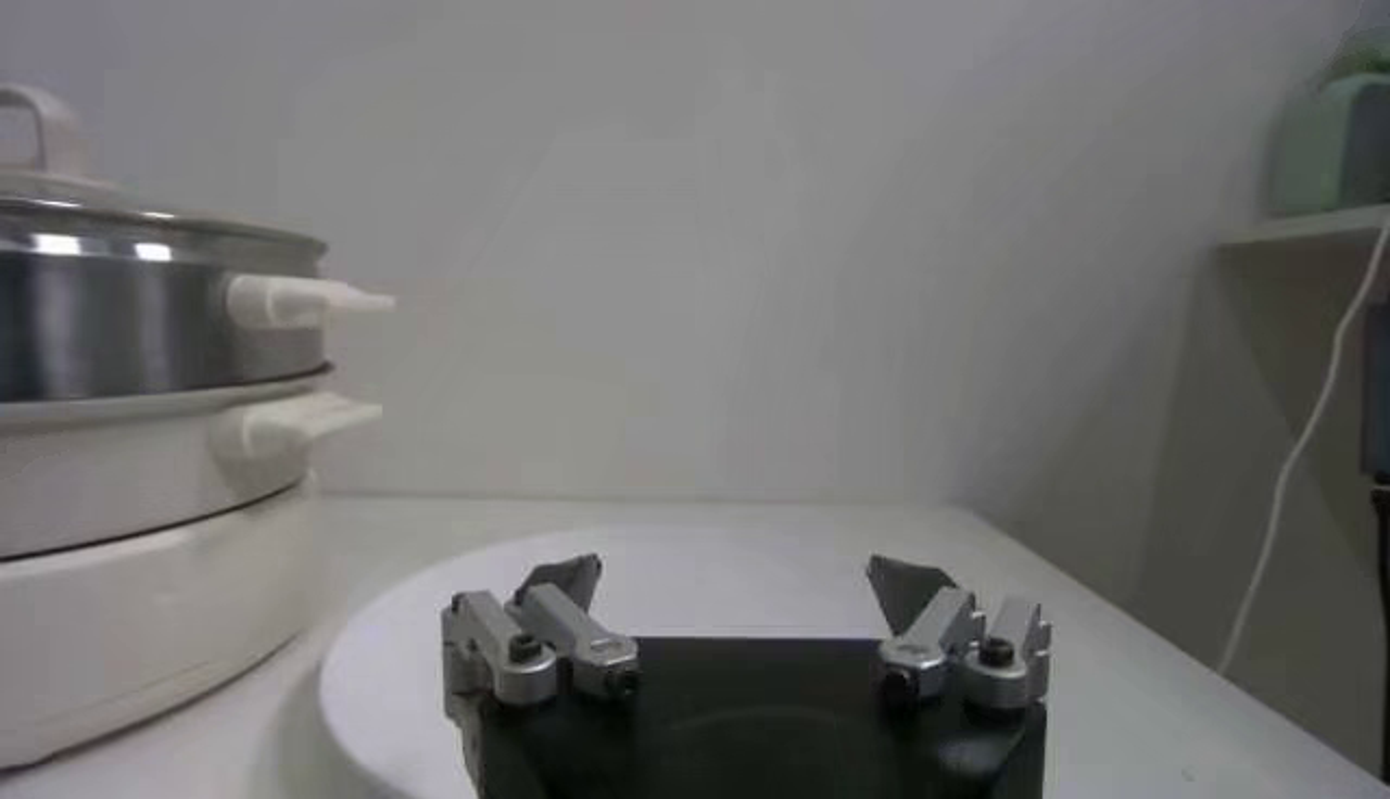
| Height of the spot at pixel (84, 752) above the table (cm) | 0.0 |
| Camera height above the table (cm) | 19.8 |
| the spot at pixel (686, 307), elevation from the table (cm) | 18.8 |
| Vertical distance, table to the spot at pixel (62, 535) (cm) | 10.0 |
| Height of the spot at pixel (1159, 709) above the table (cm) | 0.0 |
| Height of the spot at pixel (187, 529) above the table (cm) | 9.0 |
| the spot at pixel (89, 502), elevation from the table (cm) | 11.1 |
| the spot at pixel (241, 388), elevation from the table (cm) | 15.1 |
